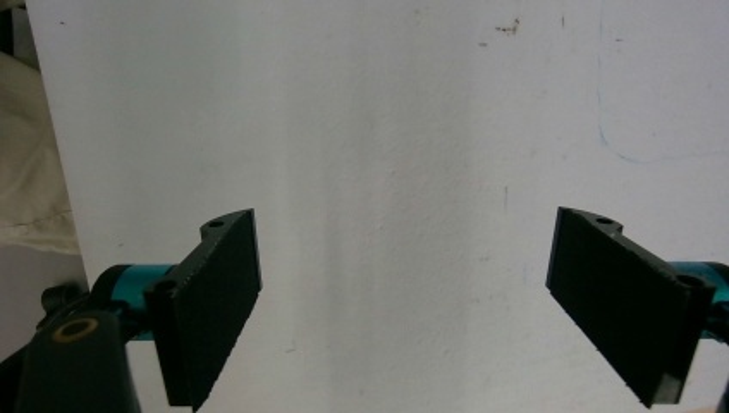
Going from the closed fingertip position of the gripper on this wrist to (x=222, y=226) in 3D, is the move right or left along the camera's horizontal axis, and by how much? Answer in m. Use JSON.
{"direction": "left", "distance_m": 0.043}

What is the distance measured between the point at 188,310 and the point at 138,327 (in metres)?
0.01

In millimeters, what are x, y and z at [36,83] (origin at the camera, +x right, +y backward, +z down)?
(-253, -288, -95)

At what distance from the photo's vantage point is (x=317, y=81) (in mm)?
197

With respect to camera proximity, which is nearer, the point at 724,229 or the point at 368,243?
the point at 368,243

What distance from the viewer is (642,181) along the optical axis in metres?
0.24

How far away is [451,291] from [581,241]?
0.483ft

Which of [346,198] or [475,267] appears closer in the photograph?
[346,198]

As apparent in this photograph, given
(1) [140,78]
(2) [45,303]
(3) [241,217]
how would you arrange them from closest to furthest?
(3) [241,217], (1) [140,78], (2) [45,303]

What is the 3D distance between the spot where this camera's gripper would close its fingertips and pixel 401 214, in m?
0.11

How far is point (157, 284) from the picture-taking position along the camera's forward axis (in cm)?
6.7

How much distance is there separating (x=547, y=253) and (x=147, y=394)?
0.25 meters

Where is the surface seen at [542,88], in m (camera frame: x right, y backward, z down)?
(0.106, -0.220, -0.070)

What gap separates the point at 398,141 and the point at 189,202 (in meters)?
0.12

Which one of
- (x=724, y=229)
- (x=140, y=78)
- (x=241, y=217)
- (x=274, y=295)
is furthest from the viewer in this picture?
(x=724, y=229)

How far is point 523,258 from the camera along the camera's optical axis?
237mm

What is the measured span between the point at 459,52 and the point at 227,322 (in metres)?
0.19

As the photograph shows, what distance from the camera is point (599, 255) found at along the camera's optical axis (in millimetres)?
85

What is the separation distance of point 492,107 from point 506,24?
46 mm

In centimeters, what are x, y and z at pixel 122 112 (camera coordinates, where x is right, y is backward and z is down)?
(-11.9, -18.4, -4.6)

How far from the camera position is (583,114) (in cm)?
22.8

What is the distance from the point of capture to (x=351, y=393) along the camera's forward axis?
9.08 inches

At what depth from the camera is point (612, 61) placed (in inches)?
8.88

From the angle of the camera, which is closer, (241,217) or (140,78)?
(241,217)

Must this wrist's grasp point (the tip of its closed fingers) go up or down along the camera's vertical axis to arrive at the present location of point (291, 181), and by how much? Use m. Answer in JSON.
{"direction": "up", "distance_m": 0.020}

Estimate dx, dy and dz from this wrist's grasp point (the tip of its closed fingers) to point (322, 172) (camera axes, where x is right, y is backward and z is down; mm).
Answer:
(-32, -93, -25)

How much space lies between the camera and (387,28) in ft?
0.65
